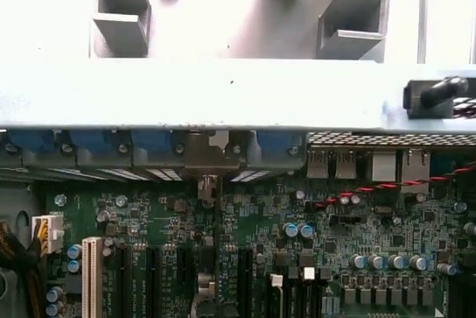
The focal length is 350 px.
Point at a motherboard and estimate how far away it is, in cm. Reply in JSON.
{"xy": [347, 273], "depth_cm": 23.2}
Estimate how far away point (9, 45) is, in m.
0.25
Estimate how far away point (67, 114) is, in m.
0.08
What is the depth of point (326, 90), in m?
0.08
